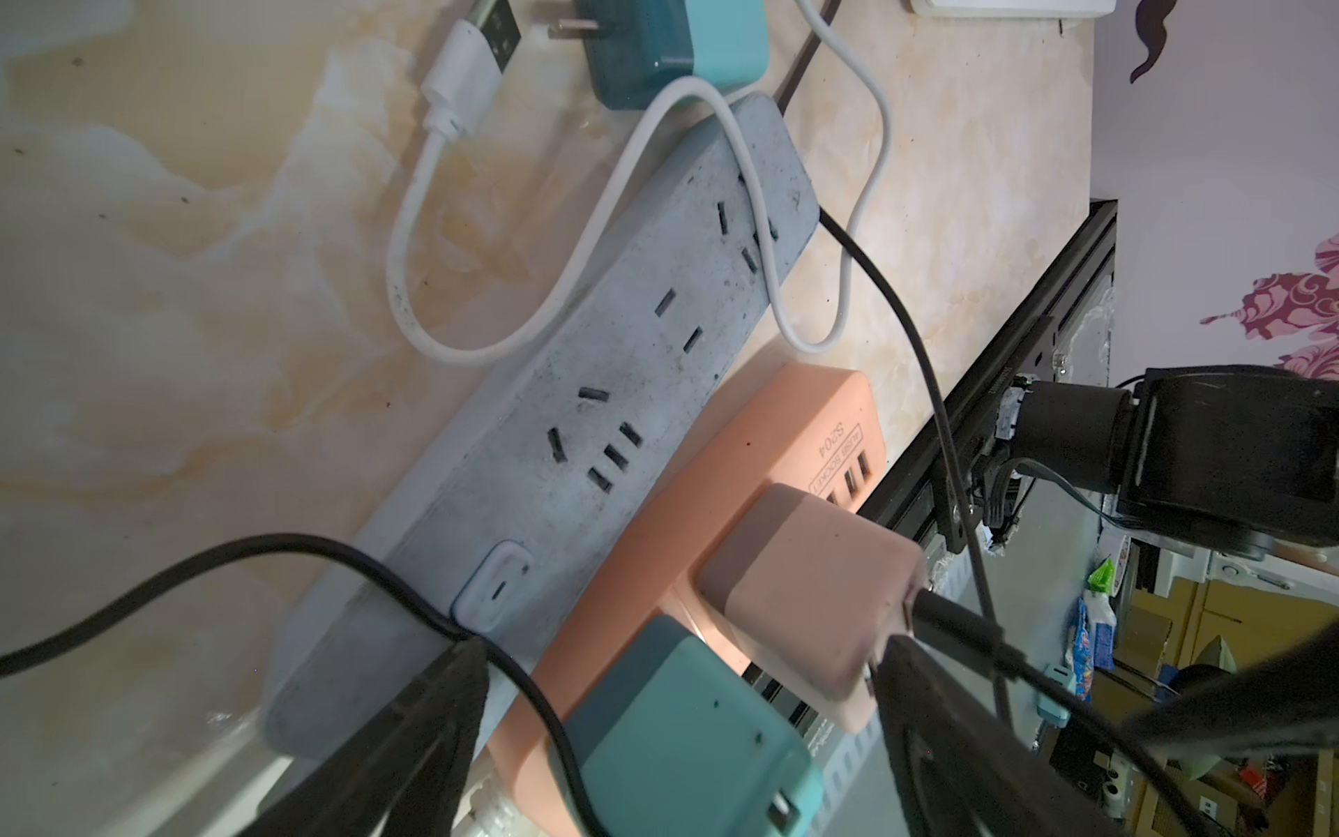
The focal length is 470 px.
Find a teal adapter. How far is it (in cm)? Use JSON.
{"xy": [653, 42], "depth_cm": 10.7}
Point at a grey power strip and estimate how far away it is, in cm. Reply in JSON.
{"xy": [513, 507], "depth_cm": 9.6}
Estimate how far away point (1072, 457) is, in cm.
28.8
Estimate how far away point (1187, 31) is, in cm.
40.5
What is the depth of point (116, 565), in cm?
8.1
